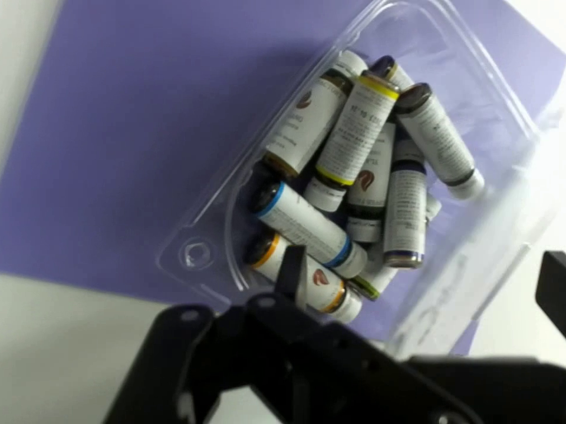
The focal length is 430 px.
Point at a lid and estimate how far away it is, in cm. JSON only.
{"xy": [322, 196], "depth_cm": 24.3}
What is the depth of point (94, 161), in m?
0.207
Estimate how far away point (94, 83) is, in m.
0.202
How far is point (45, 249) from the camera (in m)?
0.204
